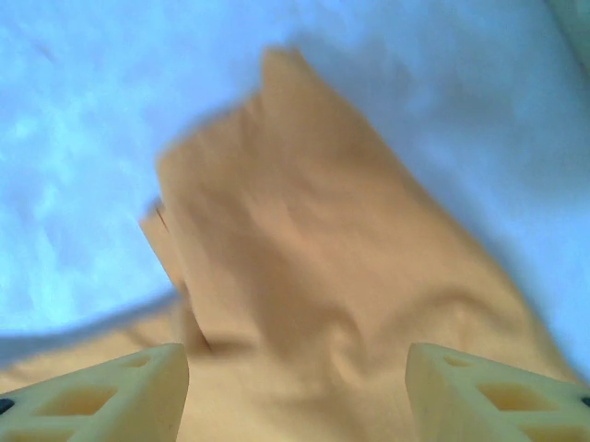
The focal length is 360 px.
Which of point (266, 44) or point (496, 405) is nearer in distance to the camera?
point (496, 405)

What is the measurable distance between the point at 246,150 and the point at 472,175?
117 millimetres

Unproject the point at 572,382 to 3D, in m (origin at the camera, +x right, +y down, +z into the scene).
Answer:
(0.121, 0.069, 0.156)

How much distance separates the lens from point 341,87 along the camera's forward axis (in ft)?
0.628

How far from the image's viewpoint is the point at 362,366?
0.180 meters

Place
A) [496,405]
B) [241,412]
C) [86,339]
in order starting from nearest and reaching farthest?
[496,405] → [241,412] → [86,339]

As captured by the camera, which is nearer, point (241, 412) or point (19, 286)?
point (241, 412)

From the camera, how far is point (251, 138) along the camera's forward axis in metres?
0.202

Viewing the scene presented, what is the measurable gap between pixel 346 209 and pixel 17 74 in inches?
9.83

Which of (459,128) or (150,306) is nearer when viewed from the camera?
(459,128)

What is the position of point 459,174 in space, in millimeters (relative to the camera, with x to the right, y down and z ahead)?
(79, -24, 174)

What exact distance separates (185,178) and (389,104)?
0.117 m

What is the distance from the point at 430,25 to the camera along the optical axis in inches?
7.16

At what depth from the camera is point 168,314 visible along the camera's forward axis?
0.209m

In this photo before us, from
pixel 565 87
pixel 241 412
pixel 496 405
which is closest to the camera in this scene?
pixel 496 405

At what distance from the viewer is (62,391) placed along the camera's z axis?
63 millimetres

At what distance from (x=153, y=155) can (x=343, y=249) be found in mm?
127

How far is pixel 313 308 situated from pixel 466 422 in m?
0.127

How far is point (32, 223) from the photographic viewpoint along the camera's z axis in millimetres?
239

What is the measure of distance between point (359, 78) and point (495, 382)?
16.1 cm

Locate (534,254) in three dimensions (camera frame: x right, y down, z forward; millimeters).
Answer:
(109, 14, 164)

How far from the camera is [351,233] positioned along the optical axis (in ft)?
0.608

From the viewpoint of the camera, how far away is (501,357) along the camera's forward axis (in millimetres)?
164
